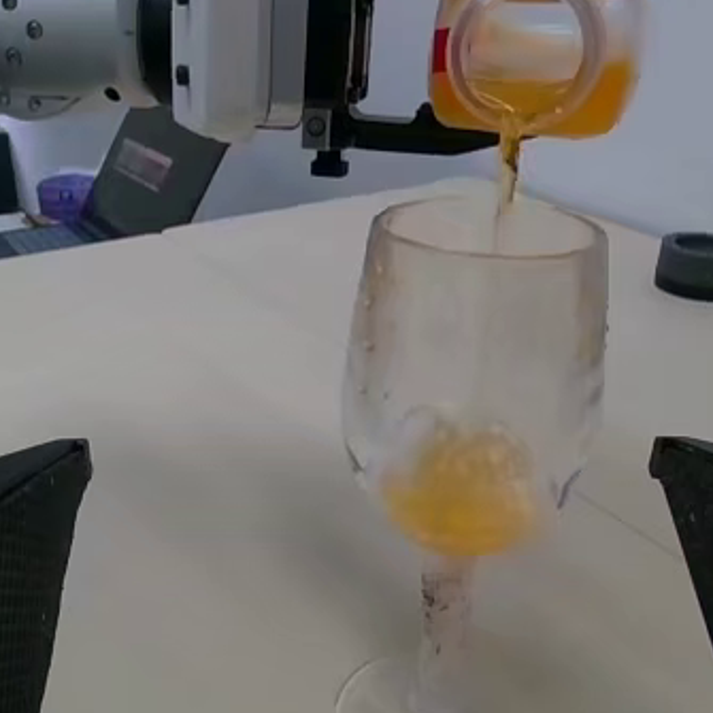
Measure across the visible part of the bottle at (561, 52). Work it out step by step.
Real size: about 5.5 cm
Opposite edges: (433, 46), (639, 57)
Apparent size = sqrt((639 - 433)^2 + (57 - 46)^2) = 206 px
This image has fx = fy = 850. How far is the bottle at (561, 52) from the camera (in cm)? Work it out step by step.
Distance from the camera = focal length * real size / apparent size = 850 * 5.5 / 206 = 22.7 cm
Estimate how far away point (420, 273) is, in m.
0.20
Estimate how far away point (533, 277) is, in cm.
20.0
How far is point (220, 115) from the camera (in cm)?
24.9
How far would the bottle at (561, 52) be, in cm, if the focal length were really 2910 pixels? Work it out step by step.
Distance from the camera = focal length * real size / apparent size = 2910 * 5.5 / 206 = 77.7 cm
